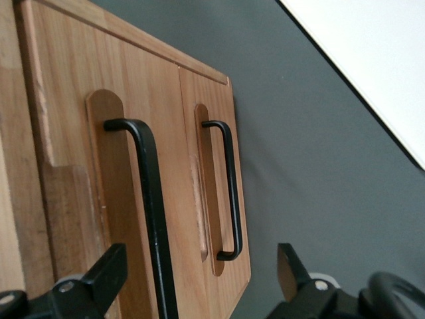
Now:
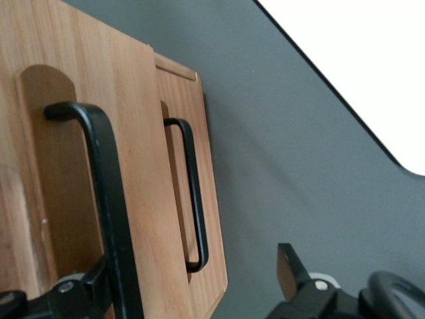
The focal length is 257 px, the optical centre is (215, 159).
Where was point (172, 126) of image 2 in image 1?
[211, 128]
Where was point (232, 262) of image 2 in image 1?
[255, 255]
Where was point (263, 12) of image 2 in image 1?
[294, 23]
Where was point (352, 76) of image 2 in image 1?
[378, 84]
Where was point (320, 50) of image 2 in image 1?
[348, 59]
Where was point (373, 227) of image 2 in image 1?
[393, 226]
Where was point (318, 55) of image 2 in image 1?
[346, 64]
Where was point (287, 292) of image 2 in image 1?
on the gripper
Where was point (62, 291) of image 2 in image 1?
on the gripper
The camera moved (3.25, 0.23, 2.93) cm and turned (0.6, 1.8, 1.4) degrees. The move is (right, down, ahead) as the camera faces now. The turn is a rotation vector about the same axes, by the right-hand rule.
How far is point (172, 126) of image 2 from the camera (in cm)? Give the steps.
Match in image 1: (211, 128)
Lens distortion: small
Corrected for the turn = (211, 128) rotated by (-0.6, -1.8, -1.4) degrees = (202, 131)
Disparity in x = 202 - 172 = 30 px
Pixels from centre = 202 - 215 = -13 px
Depth = (focal length × move right - pixels from centre × move ahead) / disparity = (257 × 3.25 - (-13) × 2.93) / 30 = (835.25 - (-38.09)) / 30 = 873.34 / 30 = 29.1 cm
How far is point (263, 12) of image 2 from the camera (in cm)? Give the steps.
Match in image 1: (294, 23)
Lens distortion: small
Corrected for the turn = (294, 23) rotated by (-0.6, -1.8, -1.4) degrees = (282, 26)
Disparity in x = 282 - 263 = 19 px
Pixels from centre = 282 - 215 = 67 px
Depth = (focal length × move right - pixels from centre × move ahead) / disparity = (257 × 3.25 - 67 × 2.93) / 19 = (835.25 - 196.31) / 19 = 638.94 / 19 = 33.6 cm
